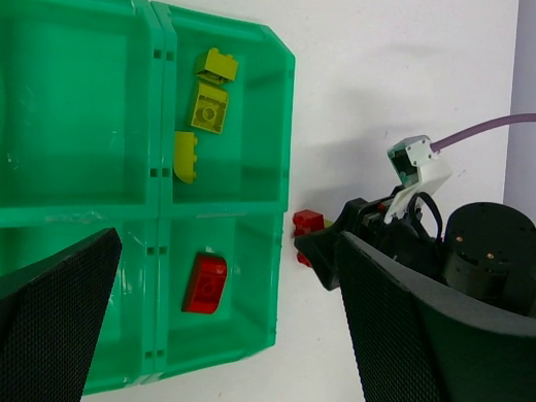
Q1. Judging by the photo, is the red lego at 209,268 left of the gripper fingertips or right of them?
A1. left

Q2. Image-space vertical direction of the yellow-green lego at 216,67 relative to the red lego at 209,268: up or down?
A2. up

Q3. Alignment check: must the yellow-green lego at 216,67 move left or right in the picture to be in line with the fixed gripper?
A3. right

